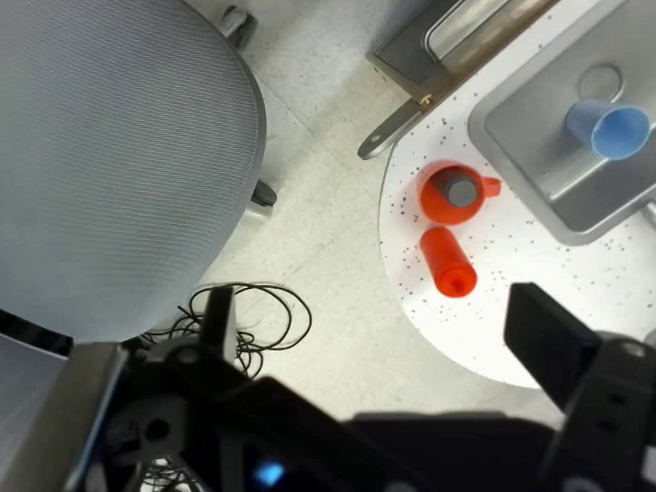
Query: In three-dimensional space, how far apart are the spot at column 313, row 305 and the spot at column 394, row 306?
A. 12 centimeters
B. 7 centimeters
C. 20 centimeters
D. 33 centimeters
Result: C. 20 centimeters
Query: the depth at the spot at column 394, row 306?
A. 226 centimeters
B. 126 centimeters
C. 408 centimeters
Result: B. 126 centimeters
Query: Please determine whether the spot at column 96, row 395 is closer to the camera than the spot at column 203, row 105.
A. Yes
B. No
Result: A. Yes
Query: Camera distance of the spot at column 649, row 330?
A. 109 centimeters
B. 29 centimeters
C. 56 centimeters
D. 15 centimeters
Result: C. 56 centimeters
